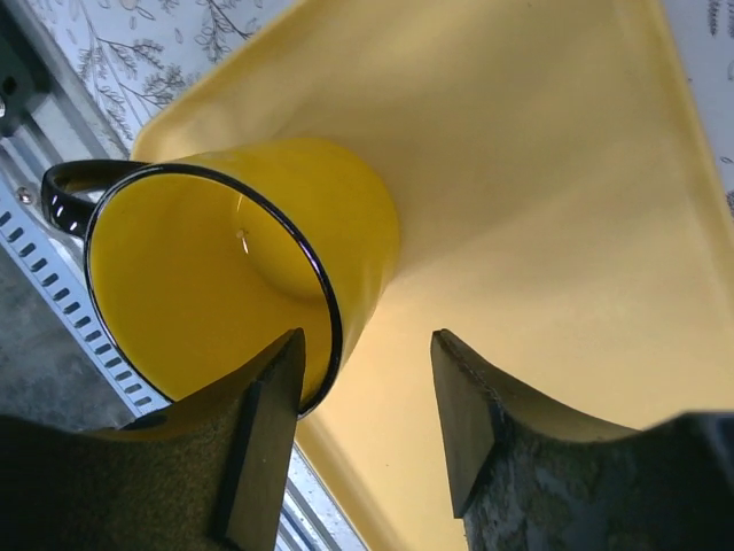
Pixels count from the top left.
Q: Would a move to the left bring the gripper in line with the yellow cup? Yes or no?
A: Yes.
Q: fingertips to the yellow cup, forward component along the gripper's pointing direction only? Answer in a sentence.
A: It's 5.3 cm.
